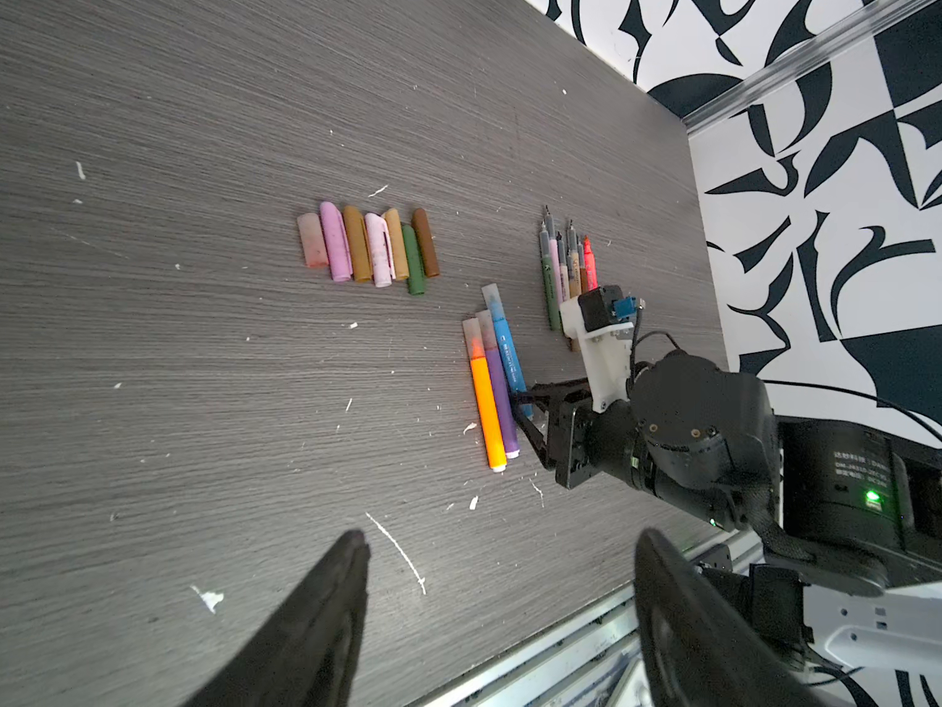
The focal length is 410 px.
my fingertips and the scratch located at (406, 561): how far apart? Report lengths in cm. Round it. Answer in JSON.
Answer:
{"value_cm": 27}
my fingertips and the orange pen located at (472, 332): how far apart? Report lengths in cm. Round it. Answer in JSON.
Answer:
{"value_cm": 30}
